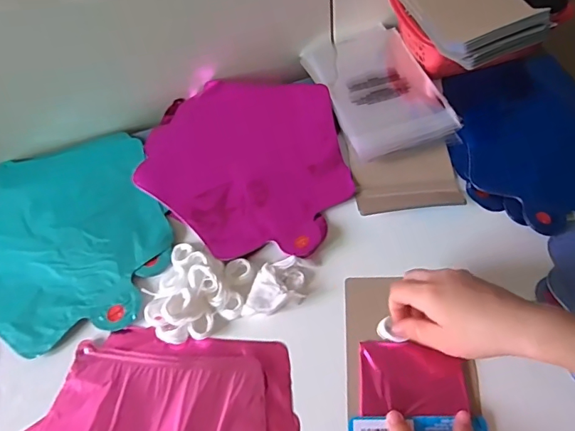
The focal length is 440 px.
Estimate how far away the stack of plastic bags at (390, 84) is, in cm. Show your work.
Endpoints: (347, 36), (415, 148)
Real span ~ 16.5 cm
Span in pixels = sqrt((415 - 347)**2 + (148 - 36)**2) = 131 px
Depth = focal length * real span / span in pixels = 440 * 16.5 / 131 = 55.4 cm
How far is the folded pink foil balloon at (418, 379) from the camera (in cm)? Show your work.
Endpoints: (358, 386), (470, 387)
Real span ~ 9.9 cm
Span in pixels = sqrt((470 - 358)**2 + (387 - 386)**2) = 112 px
Depth = focal length * real span / span in pixels = 440 * 9.9 / 112 = 38.9 cm
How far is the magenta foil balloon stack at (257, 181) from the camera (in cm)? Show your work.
Endpoints: (132, 177), (352, 175)
Real span ~ 25.0 cm
Span in pixels = sqrt((352 - 132)**2 + (177 - 175)**2) = 220 px
Depth = focal length * real span / span in pixels = 440 * 25.0 / 220 = 50.0 cm
